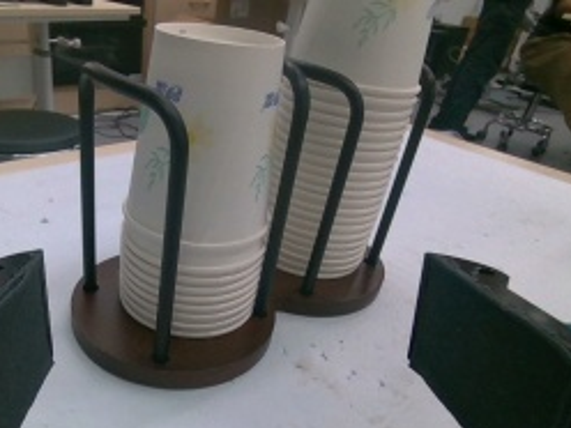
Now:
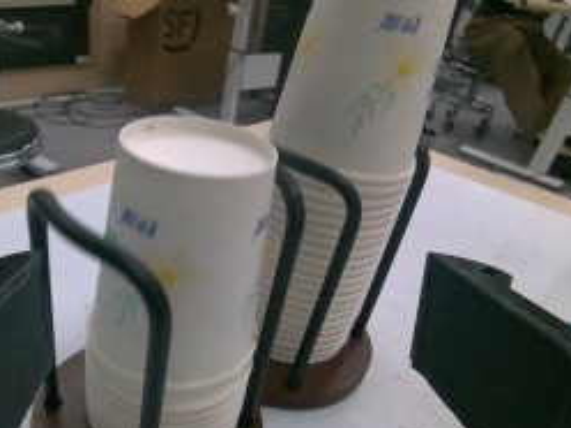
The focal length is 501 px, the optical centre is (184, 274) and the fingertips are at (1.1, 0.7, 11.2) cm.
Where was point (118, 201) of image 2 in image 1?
[152, 78]
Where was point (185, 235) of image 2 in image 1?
[204, 98]
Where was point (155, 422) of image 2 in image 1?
[174, 260]
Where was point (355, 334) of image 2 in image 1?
[369, 262]
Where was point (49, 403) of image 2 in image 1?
[87, 287]
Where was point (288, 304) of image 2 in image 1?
[296, 213]
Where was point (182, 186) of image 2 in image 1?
[202, 52]
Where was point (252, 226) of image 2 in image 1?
[261, 97]
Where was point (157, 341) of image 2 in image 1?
[176, 175]
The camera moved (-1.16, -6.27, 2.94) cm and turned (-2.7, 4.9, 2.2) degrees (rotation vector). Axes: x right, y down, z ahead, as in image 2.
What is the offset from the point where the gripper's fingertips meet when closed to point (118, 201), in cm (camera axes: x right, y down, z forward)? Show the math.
In image 1: (152, 78)
Lens distortion: small
Without the rotation = (152, 78) rotated by (2.7, -4.9, -2.2) degrees = (99, 50)
Parallax in y = 50 - 201 = -151 px
Pixels from centre = 50 - 274 = -224 px
Depth = (focal length * move down - pixels from centre * move ahead) / parallax = (501 * (-6.27) - (-224) * 2.94) / (-151) = (-3141.27 - (-658.56)) / (-151) = -2482.71 / (-151) = 16.4 cm
Right of the camera = (x - centre x) * depth / focal length = (118 - 184) * 16.4 / 501 = -2.2 cm
Down from the camera = (y - centre y) * depth / focal length = (201 - 274) * 16.4 / 501 = -2.4 cm
Offset = (right, down, depth) - fingertips = (-2.2, -2.4, 16.4) - (1.1, 0.7, 11.2) = (-3.3, -3.1, 5.2) cm
Between the fingers? no
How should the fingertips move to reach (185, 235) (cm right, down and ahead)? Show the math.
In image 1: (204, 98)
Lens distortion: small
Without the rotation = (204, 98) rotated by (2.7, -4.9, -2.2) degrees = (154, 71)
Parallax in y = 71 - 235 = -164 px
Pixels from centre = 71 - 274 = -203 px
Depth = (focal length * move down - pixels from centre * move ahead) / parallax = (501 * (-6.27) - (-203) * 2.94) / (-164) = (-3141.27 - (-596.82)) / (-164) = -2544.45 / (-164) = 15.5 cm
Right of the camera = (x - centre x) * depth / focal length = (185 - 184) * 15.5 / 501 = 0.0 cm
Down from the camera = (y - centre y) * depth / focal length = (235 - 274) * 15.5 / 501 = -1.2 cm
Offset = (right, down, depth) - fingertips = (0.0, -1.2, 15.5) - (1.1, 0.7, 11.2) = (-1.1, -1.9, 4.3) cm
Between the fingers? no
